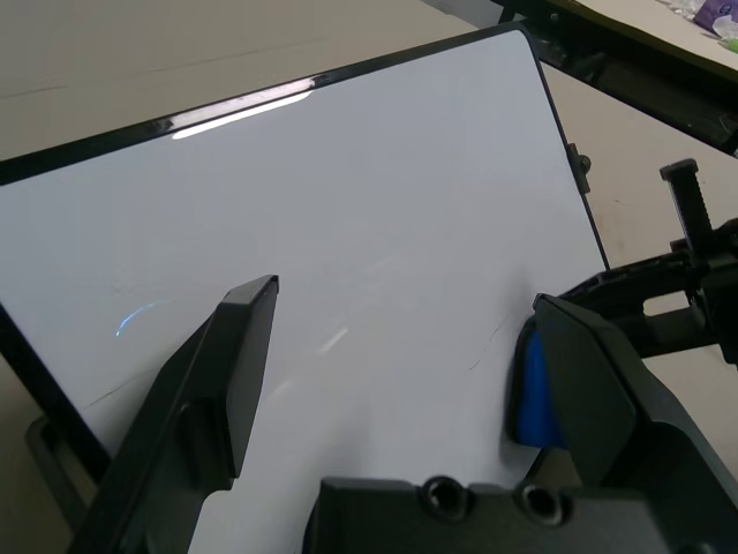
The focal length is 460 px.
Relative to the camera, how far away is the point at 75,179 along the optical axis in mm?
92

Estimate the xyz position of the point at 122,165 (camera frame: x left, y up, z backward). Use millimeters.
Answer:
(53, 25, -98)

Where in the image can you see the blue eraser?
(533, 398)

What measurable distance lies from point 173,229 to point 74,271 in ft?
0.071

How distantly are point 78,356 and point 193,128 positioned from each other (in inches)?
2.24

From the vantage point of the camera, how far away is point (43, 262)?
8.7 centimetres

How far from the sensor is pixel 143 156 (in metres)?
0.101

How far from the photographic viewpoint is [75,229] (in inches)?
3.59

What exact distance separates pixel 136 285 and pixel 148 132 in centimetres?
3.5

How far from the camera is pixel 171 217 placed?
10.3 cm

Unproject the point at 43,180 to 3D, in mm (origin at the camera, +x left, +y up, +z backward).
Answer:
(64, 20, -89)

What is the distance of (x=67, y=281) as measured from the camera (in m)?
0.089

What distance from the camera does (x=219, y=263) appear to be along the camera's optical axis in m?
0.109

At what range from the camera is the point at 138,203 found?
9.9 cm

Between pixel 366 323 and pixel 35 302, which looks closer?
pixel 35 302
